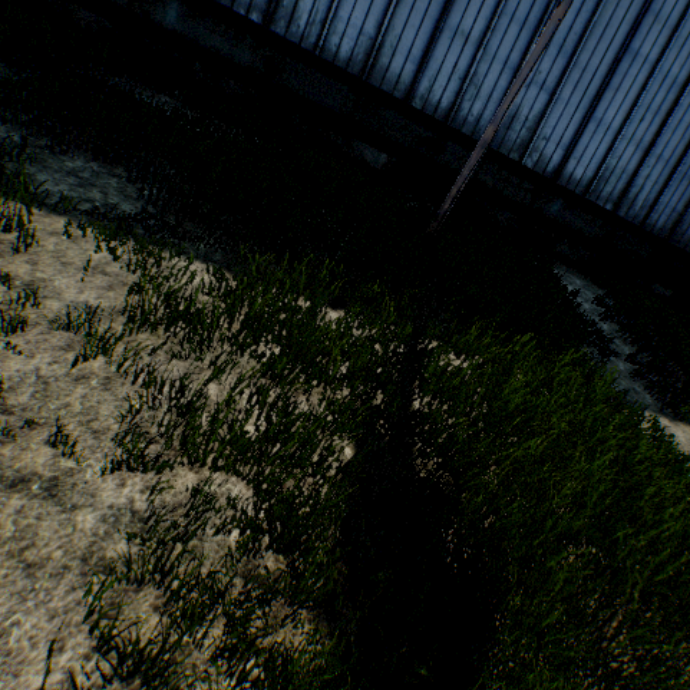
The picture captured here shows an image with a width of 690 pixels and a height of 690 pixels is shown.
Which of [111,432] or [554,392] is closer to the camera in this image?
[111,432]

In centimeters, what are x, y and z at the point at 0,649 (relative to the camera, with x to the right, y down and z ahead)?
(-175, 154, 268)

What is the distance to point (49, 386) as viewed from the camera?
3886mm

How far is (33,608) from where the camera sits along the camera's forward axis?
112 inches

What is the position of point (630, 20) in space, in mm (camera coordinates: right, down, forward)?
(8907, -10109, 12747)

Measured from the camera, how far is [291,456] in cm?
416

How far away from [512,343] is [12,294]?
266 inches

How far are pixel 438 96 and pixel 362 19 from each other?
3011 millimetres

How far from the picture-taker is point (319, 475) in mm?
4322

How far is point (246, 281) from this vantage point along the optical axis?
545 centimetres

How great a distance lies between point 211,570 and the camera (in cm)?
316

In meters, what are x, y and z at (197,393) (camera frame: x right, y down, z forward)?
(-1.23, 0.39, 4.03)

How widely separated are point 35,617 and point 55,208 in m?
4.42

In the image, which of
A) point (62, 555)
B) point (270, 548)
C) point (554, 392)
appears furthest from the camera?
point (554, 392)

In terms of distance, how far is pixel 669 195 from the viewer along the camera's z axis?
51.2ft

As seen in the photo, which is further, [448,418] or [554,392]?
[554,392]

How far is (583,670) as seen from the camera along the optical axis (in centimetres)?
379

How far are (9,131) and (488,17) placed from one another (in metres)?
12.4

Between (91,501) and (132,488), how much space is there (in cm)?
26

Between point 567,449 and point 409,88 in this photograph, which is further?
point 409,88

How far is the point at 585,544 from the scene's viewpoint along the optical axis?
199 inches

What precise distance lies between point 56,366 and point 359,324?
345cm

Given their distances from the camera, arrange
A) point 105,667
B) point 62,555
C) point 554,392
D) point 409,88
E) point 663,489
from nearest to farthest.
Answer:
point 105,667
point 62,555
point 663,489
point 554,392
point 409,88
